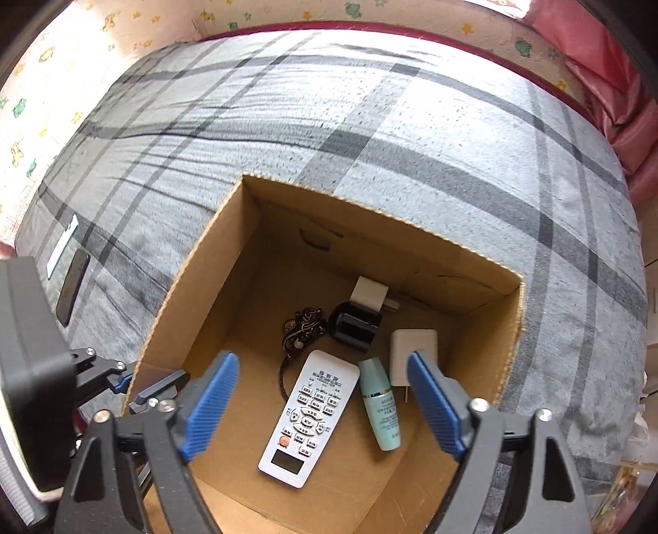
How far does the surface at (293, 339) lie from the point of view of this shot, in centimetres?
23.1
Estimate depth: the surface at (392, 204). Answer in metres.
0.275
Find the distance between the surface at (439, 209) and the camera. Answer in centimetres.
26.7
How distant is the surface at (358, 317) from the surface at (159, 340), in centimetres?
15.6
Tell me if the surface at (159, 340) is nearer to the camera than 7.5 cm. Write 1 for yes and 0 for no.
0
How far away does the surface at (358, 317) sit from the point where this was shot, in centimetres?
20.9
